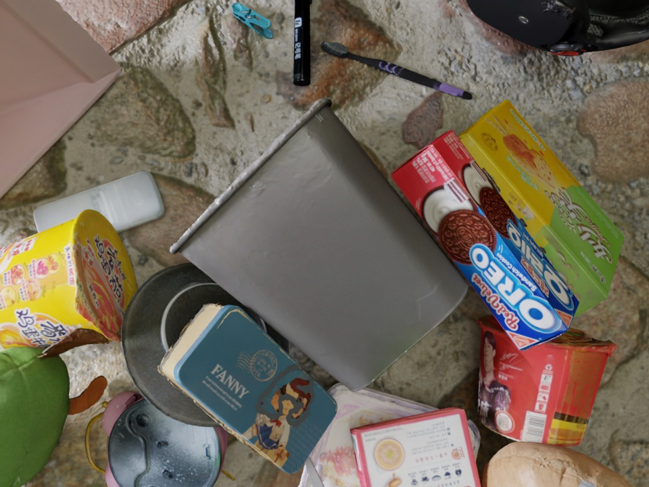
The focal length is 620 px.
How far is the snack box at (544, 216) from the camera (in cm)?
65.3
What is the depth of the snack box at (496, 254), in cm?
57.2
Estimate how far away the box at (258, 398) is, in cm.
58.4
